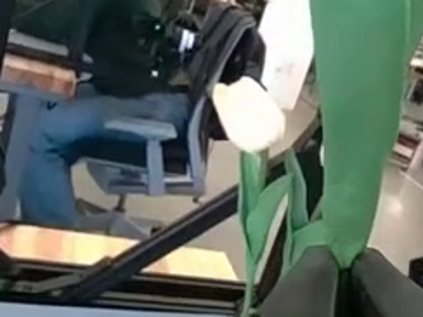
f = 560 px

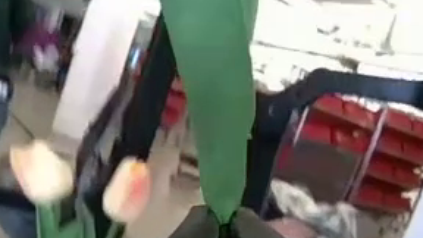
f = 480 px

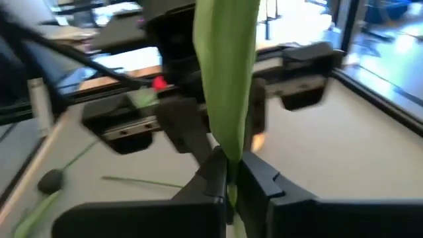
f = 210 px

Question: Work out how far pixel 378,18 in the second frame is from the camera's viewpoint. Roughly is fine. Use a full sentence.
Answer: The distance between the lens and pixel 378,18 in the second frame is 417 centimetres.

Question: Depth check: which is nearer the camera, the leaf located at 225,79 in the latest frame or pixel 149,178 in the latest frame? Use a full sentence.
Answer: Of pixel 149,178 in the latest frame and the leaf located at 225,79 in the latest frame, the one nearer the lens is the leaf located at 225,79 in the latest frame.

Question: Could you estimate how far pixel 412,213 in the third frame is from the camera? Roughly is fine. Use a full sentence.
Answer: Measured from the camera, pixel 412,213 in the third frame is 4 centimetres away.

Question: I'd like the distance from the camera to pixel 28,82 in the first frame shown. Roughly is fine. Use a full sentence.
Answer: The z-distance from the camera to pixel 28,82 in the first frame shown is 158 centimetres.

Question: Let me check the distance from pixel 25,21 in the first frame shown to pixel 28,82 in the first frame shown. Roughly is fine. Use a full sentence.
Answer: Between pixel 25,21 in the first frame shown and pixel 28,82 in the first frame shown, the distance is 32 centimetres.

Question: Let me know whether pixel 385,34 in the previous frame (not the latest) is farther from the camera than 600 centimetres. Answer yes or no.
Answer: No

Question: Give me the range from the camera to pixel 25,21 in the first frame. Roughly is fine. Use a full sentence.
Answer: The camera sees pixel 25,21 in the first frame at a depth of 181 centimetres.

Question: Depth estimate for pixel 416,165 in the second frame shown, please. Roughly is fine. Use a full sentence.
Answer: Looking through the camera, pixel 416,165 in the second frame shown is about 449 centimetres away.

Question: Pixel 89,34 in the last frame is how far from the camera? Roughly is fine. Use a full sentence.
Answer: In camera coordinates, pixel 89,34 in the last frame has a depth of 216 centimetres.

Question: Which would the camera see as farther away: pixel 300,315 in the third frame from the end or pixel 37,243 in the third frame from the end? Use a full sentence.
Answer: For pixel 300,315 in the third frame from the end versus pixel 37,243 in the third frame from the end, the deeper object is pixel 37,243 in the third frame from the end.

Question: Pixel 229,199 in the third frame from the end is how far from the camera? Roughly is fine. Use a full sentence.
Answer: The distance between the lens and pixel 229,199 in the third frame from the end is 59 centimetres.

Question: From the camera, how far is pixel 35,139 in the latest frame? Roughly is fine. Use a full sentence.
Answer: By my estimate, pixel 35,139 in the latest frame is 53 centimetres from the camera.

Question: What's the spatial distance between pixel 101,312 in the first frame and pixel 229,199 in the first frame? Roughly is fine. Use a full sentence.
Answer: Taking depth into account, pixel 101,312 in the first frame and pixel 229,199 in the first frame are 17 centimetres apart.

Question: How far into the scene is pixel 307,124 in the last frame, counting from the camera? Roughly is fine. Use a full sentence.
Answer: Seen from the camera, pixel 307,124 in the last frame lies at a depth of 43 centimetres.

